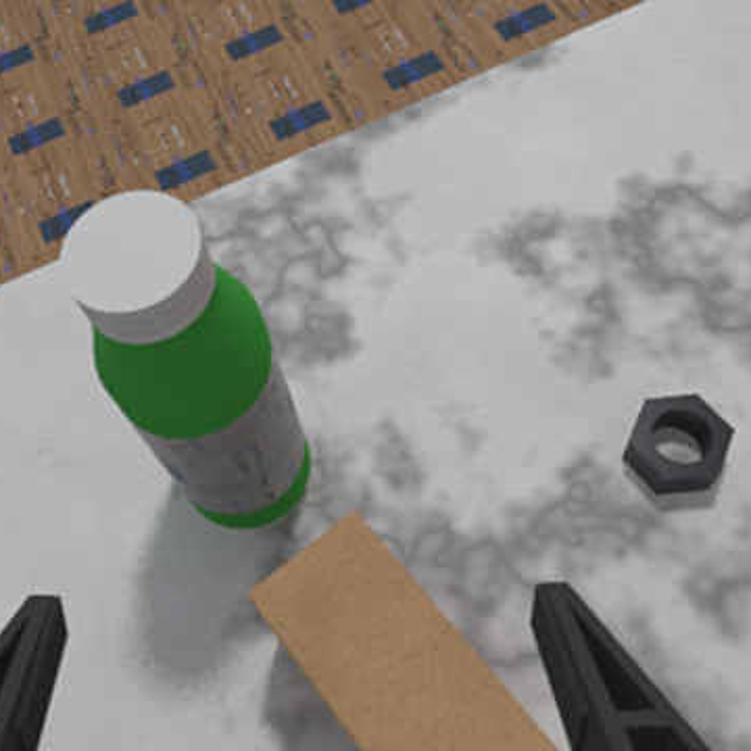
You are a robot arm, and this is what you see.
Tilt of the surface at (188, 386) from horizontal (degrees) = 72
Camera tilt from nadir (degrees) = 27
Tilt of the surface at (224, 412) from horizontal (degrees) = 89
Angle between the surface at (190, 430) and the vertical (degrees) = 0
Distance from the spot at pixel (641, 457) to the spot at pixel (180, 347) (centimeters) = 14.6
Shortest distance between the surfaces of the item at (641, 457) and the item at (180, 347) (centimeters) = 9.5
